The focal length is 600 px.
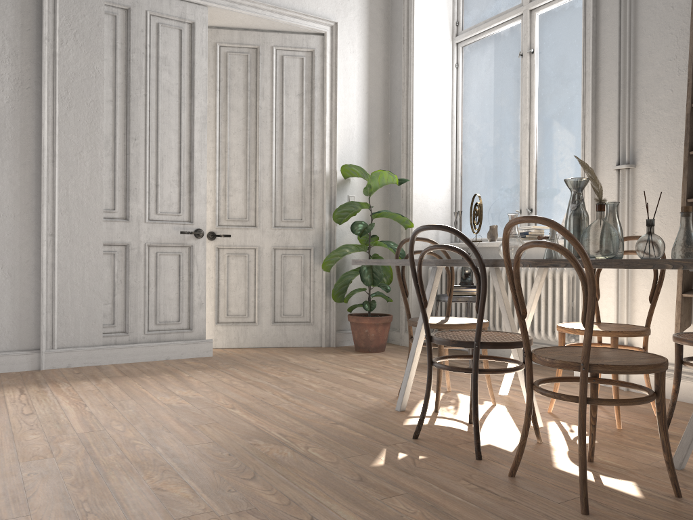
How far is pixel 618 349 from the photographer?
2.22 metres

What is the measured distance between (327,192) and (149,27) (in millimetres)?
1951

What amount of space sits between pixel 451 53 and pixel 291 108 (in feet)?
5.38

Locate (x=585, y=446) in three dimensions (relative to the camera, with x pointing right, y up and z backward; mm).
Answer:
(746, -567, -1877)

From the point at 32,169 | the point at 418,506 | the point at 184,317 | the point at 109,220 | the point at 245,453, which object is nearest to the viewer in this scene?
the point at 418,506

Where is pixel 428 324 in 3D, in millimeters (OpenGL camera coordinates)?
(352, -257, -2591)

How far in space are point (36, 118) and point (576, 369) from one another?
12.8 ft

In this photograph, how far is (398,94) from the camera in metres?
5.65

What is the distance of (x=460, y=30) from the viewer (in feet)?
18.5

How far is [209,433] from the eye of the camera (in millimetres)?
2659

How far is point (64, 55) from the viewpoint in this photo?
4.26 metres

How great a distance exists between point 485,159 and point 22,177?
371cm

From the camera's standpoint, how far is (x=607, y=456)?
7.82 feet

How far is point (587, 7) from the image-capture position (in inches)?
154

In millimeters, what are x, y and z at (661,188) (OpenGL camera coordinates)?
(1826, 444, -3478)

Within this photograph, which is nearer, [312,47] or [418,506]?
[418,506]

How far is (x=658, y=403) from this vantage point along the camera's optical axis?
1993 millimetres

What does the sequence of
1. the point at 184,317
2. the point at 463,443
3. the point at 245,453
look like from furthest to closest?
the point at 184,317 → the point at 463,443 → the point at 245,453

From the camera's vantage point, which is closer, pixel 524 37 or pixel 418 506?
pixel 418 506

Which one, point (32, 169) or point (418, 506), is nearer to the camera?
point (418, 506)

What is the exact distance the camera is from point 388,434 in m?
2.67

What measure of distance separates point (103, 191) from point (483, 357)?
3081 mm

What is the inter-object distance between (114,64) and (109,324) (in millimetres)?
1939
